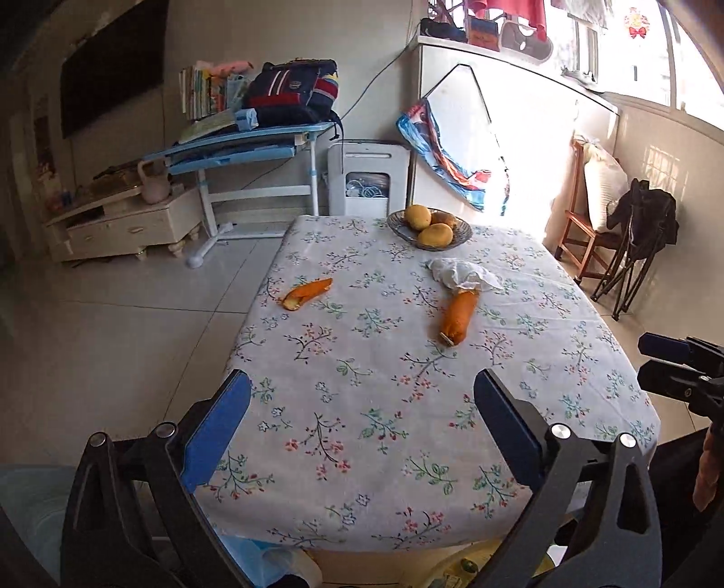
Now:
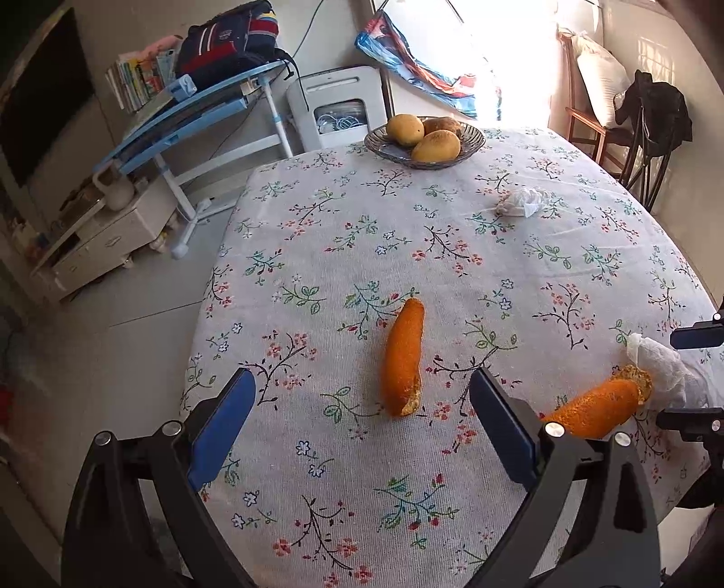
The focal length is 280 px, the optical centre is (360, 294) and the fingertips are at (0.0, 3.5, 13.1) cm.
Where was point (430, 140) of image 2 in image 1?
[432, 230]
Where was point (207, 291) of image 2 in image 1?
[261, 290]
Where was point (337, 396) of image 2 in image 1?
[346, 362]
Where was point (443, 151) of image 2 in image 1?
[439, 239]
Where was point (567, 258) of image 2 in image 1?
[504, 319]
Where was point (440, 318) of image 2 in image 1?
[412, 335]
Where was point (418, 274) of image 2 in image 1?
[404, 311]
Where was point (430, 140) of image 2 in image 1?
[432, 229]
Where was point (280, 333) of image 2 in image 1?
[315, 325]
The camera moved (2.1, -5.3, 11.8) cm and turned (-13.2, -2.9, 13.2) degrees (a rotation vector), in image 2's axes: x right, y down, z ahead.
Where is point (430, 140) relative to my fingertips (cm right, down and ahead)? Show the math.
In image 1: (432, 230)
Lens distortion: too large to triangulate
Estimated depth ≈ 26.7 cm
Right of the camera ≈ 7.7 cm
Down from the camera ≈ -16.8 cm
From the fingertips = (right, down, depth) - fingertips = (7.7, -16.8, 26.7) - (0.0, 3.5, 13.1) = (7.7, -20.3, 13.6) cm
Between the fingers? no
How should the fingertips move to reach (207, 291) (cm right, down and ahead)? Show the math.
In image 1: (261, 290)
Lens distortion: too large to triangulate
Estimated depth ≈ 22.0 cm
Right of the camera ≈ -13.5 cm
Down from the camera ≈ -0.3 cm
From the fingertips = (right, down, depth) - fingertips = (-13.5, -0.3, 22.0) - (0.0, 3.5, 13.1) = (-13.5, -3.8, 8.9) cm
Between the fingers? no
